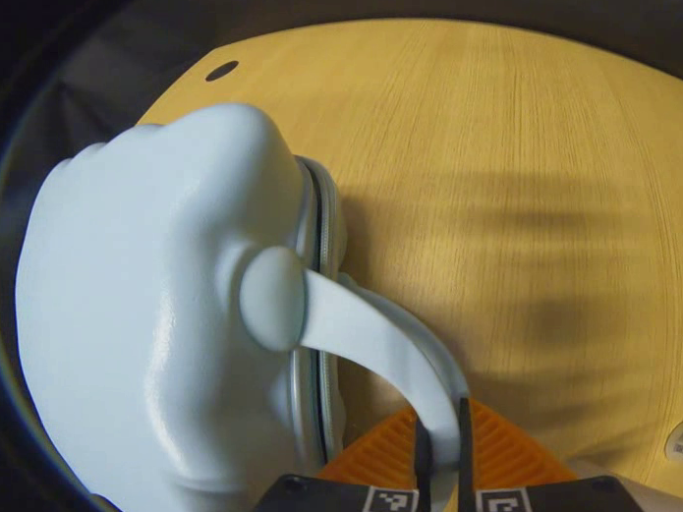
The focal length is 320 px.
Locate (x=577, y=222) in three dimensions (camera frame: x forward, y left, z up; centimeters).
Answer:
(18.3, -17.0, 3.3)

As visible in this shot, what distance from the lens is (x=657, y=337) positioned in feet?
0.451

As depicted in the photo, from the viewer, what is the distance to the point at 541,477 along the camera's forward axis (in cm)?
6.1

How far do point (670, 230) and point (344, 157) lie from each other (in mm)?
292

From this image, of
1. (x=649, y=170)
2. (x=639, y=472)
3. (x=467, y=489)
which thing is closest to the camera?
(x=467, y=489)

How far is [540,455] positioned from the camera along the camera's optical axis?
2.83 inches

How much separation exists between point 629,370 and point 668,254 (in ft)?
0.394

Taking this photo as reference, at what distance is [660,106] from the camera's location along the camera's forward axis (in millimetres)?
187

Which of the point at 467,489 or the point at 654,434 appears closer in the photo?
the point at 467,489

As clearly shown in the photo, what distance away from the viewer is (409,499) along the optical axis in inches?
2.35

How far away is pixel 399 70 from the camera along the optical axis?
0.285 meters

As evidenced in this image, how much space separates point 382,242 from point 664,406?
0.274 metres

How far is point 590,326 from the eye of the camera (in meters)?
0.160

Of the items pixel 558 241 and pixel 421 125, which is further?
pixel 421 125

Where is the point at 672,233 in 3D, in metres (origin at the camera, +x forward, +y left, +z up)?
(0.152, -0.269, 0.031)

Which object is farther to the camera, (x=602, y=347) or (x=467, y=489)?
(x=602, y=347)

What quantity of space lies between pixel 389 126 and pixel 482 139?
8.1 centimetres

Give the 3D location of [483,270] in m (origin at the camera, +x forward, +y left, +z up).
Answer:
(0.194, -0.095, -0.011)

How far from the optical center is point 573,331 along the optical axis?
163 millimetres

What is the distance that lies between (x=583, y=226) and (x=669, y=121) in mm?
243

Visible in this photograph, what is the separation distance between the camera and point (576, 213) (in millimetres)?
185

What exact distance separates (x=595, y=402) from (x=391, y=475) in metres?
0.173

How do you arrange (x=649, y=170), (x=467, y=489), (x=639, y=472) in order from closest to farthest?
(x=467, y=489), (x=639, y=472), (x=649, y=170)
